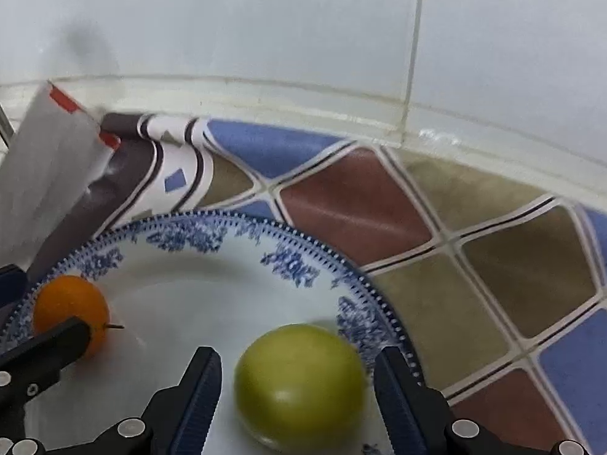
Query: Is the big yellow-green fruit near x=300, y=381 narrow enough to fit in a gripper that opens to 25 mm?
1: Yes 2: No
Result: 2: No
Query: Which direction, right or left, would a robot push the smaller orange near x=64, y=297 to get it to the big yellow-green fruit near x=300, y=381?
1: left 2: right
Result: 2: right
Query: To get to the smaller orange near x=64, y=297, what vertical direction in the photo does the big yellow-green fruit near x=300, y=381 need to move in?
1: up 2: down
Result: 1: up
